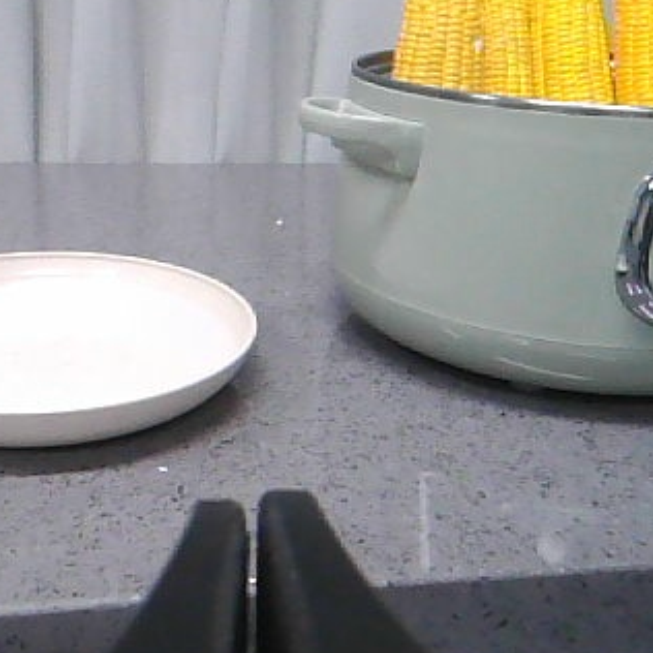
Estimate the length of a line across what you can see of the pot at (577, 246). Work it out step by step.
Actual size: about 12.2 cm
Endpoints: (573, 388), (582, 103)
Size in pixels = sqrt((582 - 573)^2 + (388 - 103)^2) = 285 px
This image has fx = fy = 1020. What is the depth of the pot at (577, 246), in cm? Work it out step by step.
Depth = focal length * actual size / size in pixels = 1020 * 12.2 / 285 = 43.7 cm
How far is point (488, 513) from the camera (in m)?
0.377
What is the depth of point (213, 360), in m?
0.467
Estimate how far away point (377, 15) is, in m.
0.909
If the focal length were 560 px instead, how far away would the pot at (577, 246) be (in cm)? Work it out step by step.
Depth = focal length * actual size / size in pixels = 560 * 12.2 / 285 = 24.0 cm
